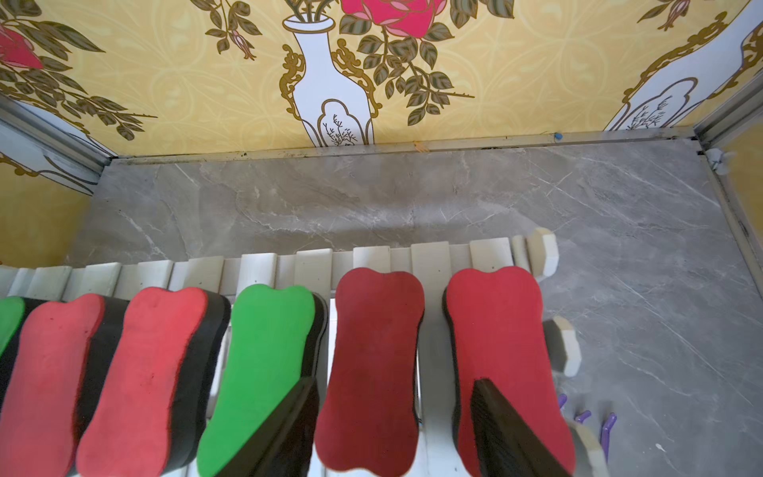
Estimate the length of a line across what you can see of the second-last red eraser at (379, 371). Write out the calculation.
Real size ~ 3.5 cm
Edge pixels: (331, 367), (417, 375)
Apparent size = sqrt((417 - 331)**2 + (375 - 367)**2) = 86 px
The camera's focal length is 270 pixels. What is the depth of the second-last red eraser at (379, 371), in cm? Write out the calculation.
Depth = focal length * real size / apparent size = 270 * 3.5 / 86 = 11.0 cm
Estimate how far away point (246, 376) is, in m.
0.11
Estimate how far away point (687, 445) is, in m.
0.33
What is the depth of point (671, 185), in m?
0.44
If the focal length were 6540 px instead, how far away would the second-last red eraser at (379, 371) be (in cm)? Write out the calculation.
Depth = focal length * real size / apparent size = 6540 * 3.5 / 86 = 266.2 cm
